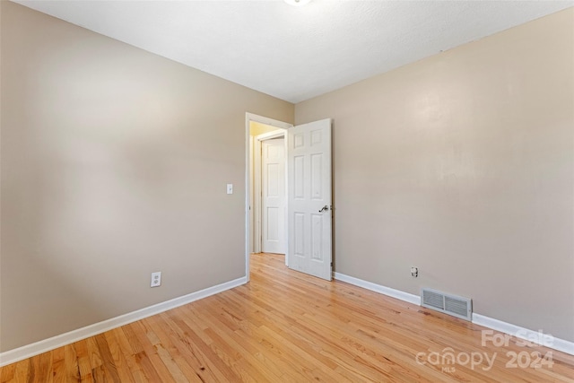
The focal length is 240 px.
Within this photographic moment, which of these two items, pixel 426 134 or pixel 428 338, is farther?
pixel 426 134

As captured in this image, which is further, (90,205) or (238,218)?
(238,218)

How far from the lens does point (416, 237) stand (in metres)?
2.44

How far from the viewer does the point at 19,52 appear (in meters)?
1.66

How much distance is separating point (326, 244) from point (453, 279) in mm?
1341

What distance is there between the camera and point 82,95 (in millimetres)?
1895

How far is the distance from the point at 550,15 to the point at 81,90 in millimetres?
3540

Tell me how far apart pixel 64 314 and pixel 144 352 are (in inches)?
27.3

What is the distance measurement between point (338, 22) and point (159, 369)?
8.93 ft

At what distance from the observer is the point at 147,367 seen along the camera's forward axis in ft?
5.18

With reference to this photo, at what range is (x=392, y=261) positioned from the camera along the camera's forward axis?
2.61 m

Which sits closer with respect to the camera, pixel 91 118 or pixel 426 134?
pixel 91 118

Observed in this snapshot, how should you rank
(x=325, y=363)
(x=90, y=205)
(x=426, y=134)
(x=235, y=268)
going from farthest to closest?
(x=235, y=268), (x=426, y=134), (x=90, y=205), (x=325, y=363)

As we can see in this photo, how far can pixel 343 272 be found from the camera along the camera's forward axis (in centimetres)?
304

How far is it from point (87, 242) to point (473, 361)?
9.57ft

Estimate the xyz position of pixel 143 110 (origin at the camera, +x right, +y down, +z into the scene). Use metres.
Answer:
(-1.30, -0.73, 2.20)

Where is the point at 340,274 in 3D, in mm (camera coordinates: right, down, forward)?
(672, 1051, 3061)

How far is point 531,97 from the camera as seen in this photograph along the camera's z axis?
183 centimetres

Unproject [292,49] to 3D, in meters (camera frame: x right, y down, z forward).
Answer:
(0.05, -1.28, 2.20)

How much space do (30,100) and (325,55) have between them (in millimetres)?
2320

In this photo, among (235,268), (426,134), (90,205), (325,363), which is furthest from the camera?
(235,268)

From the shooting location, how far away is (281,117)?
3.44 meters

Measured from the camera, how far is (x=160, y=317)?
2.20 metres
